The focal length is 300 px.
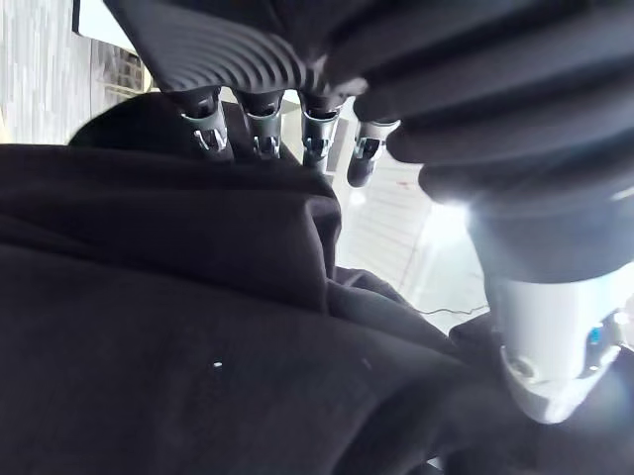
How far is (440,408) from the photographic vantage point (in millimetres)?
122

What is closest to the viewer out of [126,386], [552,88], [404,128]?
[552,88]

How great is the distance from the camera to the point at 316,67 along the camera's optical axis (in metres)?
0.085

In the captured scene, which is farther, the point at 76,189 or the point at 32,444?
the point at 76,189

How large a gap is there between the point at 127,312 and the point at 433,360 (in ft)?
0.428

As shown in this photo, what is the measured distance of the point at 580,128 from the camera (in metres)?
0.049

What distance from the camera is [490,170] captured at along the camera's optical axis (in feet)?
0.223

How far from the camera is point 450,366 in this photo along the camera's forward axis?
5.33 inches

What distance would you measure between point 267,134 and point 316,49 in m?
0.099

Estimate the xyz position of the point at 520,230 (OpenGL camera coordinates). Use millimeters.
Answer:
(51, 5, -79)

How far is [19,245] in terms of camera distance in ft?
0.426

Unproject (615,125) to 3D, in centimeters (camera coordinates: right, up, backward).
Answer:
(4.6, 2.0, -4.8)

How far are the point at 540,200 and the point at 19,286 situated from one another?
174 mm

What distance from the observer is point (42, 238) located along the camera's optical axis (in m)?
0.135

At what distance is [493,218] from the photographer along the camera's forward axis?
77 mm

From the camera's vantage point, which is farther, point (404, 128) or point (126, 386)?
point (126, 386)

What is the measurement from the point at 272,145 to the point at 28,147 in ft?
0.455

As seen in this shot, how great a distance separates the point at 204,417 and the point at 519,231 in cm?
11.5

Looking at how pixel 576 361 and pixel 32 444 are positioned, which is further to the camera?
pixel 576 361

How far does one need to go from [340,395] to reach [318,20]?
118mm

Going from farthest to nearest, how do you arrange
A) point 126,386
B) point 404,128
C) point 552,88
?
point 126,386
point 404,128
point 552,88

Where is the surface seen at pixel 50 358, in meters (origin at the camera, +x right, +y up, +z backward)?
(-0.096, -0.039, -0.105)

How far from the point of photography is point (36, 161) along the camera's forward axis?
16.2 cm
